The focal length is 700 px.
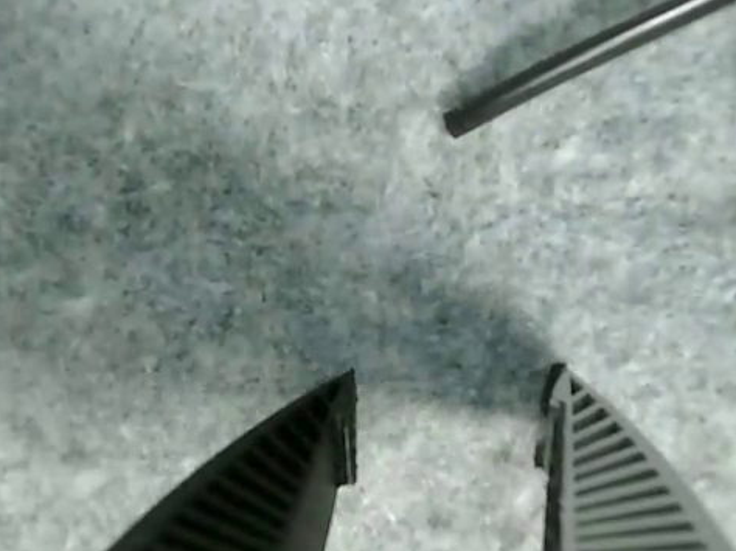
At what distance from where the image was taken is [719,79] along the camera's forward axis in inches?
4.27

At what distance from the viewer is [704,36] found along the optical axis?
4.22 inches

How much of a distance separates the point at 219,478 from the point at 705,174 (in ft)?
0.29

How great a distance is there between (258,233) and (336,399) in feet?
0.10

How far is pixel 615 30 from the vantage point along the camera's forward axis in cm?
10.7

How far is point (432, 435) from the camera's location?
124 mm

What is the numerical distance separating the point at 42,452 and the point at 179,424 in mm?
27

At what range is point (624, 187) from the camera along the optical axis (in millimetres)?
113

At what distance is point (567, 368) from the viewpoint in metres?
0.12

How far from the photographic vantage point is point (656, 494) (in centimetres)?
8.9

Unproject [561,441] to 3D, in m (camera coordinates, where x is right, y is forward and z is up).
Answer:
(0.029, 0.102, -0.025)

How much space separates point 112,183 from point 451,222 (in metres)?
0.06

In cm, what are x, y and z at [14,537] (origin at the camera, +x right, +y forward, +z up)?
(-6.8, 13.6, -5.1)

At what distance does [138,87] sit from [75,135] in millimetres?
14

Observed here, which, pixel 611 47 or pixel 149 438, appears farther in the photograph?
pixel 149 438

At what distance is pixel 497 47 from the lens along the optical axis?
110mm

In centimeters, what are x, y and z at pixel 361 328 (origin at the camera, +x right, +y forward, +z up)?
(-0.1, 12.1, -0.9)

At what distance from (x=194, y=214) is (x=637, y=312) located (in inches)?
3.01

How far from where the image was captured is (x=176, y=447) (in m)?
0.13
